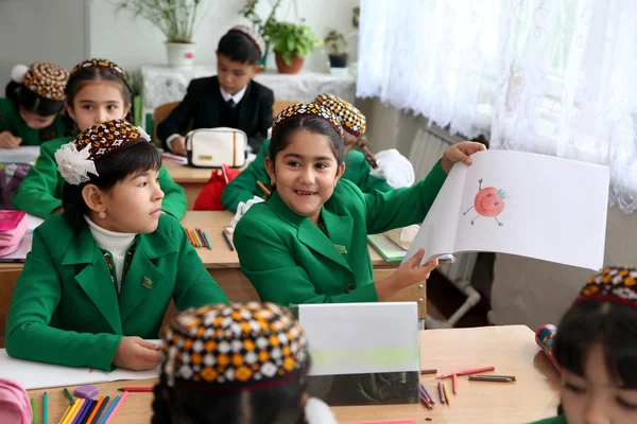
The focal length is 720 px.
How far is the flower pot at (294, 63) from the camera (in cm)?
544.1
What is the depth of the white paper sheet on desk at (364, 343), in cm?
131.1
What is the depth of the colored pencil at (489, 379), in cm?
147.8
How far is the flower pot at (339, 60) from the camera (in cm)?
558.6
